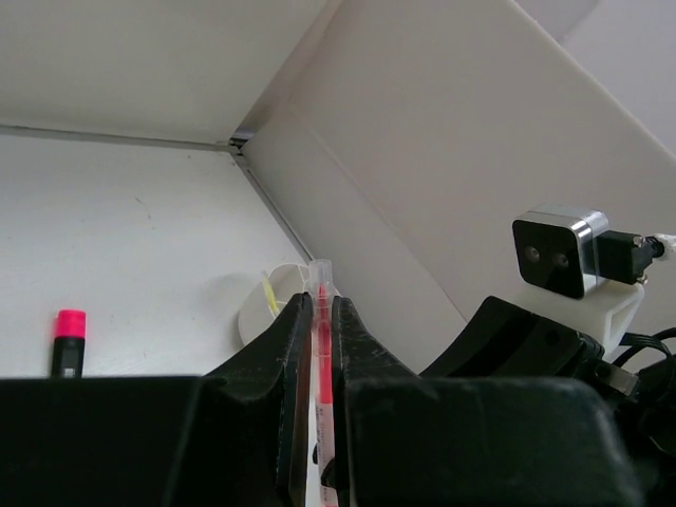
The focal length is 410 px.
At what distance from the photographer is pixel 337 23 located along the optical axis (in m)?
0.789

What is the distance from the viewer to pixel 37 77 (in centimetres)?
52.6

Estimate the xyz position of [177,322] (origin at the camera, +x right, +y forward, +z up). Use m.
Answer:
(-0.210, 0.532, -0.081)

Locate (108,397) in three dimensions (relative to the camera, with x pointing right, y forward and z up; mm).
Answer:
(-19, 34, -11)

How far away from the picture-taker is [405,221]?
78.9cm

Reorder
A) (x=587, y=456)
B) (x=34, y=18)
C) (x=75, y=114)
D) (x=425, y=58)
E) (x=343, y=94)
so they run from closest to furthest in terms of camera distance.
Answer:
(x=587, y=456)
(x=34, y=18)
(x=75, y=114)
(x=425, y=58)
(x=343, y=94)

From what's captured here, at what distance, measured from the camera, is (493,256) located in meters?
0.710

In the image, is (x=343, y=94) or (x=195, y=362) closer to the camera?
(x=195, y=362)

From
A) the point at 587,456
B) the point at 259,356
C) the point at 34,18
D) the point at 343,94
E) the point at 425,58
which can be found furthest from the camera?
the point at 343,94

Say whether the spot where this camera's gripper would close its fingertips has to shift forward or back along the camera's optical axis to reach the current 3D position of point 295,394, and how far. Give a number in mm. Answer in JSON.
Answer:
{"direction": "back", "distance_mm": 70}

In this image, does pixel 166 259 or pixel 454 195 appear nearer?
pixel 166 259

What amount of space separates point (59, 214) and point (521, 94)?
0.688m

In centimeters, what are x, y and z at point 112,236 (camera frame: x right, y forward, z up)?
(-30.3, 54.5, 3.1)

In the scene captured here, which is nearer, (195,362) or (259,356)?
(259,356)

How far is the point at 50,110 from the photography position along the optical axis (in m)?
0.573

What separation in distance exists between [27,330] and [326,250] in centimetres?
54.7

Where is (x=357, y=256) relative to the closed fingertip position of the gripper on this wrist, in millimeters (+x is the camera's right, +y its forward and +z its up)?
(39, 691, 23)

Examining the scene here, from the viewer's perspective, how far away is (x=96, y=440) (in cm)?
3.2

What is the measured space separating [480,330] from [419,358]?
61.5 centimetres

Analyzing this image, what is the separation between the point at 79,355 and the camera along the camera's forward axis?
41.5 cm

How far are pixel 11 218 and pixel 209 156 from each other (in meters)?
0.386

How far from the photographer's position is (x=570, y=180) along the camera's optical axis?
0.640 metres

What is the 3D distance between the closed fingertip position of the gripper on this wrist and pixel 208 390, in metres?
0.109

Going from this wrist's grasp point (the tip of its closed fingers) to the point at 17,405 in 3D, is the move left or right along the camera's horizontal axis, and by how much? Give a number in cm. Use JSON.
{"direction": "left", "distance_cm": 2.1}

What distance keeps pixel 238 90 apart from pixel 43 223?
42.0 centimetres

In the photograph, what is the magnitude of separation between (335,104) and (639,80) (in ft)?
1.837

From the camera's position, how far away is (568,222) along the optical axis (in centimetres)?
20.0
